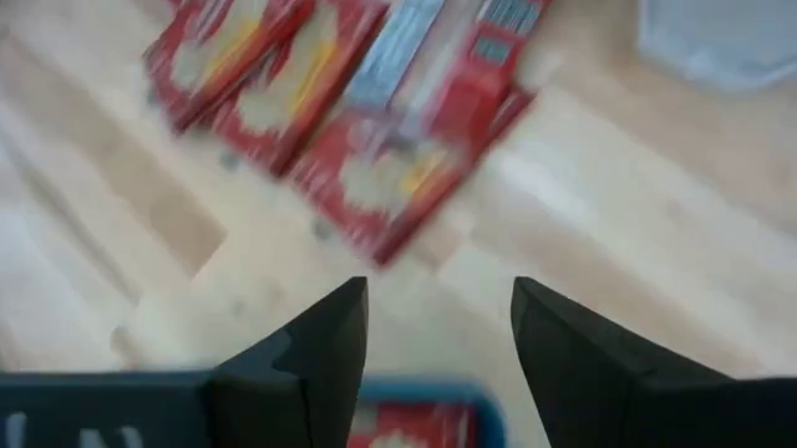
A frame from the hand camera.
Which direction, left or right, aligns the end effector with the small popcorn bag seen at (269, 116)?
Left

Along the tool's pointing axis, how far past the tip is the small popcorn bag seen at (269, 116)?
214 mm

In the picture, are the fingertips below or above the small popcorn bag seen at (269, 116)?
Below

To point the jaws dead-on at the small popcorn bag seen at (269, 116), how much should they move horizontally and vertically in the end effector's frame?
Left by 108 mm, then up by 26 mm

